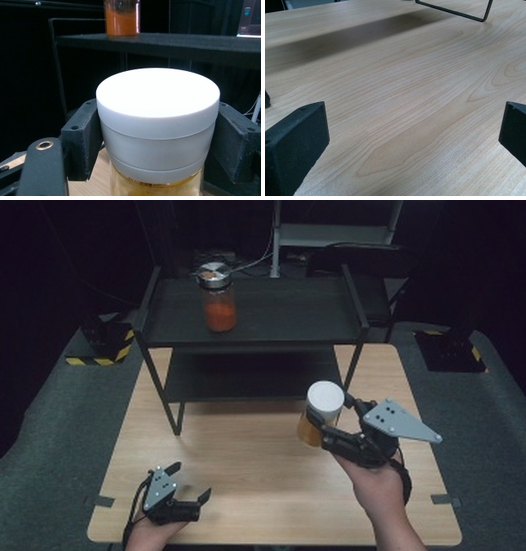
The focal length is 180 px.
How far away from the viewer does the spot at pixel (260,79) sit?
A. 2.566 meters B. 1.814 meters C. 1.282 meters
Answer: B
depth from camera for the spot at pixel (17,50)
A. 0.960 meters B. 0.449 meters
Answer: A
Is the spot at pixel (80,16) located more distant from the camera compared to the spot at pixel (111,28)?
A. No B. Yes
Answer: B
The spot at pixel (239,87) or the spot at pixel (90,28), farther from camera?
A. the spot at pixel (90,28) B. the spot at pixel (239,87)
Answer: B
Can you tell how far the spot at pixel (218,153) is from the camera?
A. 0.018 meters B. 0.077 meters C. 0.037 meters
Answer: B
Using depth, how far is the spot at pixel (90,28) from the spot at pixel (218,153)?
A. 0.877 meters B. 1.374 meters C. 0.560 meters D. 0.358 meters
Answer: B
